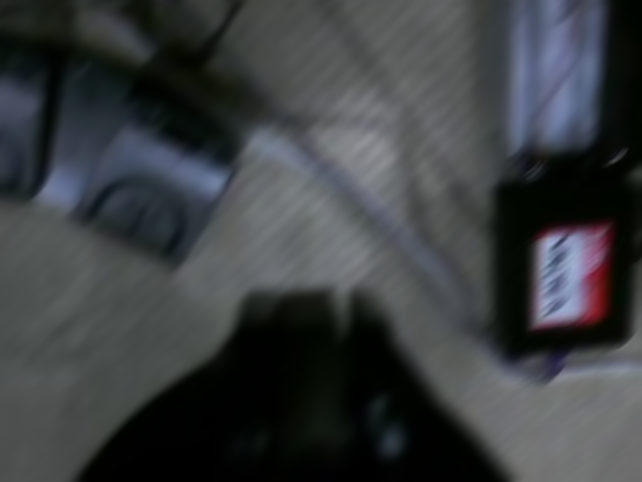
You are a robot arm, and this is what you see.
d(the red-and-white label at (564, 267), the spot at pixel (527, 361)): 0.102 m.
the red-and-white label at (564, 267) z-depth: 0.619 m.
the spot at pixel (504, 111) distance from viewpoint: 0.618 m.
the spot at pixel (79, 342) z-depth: 0.737 m.
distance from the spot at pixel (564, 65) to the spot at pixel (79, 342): 0.457 m.
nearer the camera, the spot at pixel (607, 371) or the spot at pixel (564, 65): The spot at pixel (564, 65).
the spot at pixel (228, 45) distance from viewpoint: 0.627 m.
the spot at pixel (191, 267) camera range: 0.708 m.
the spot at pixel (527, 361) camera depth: 0.683 m.
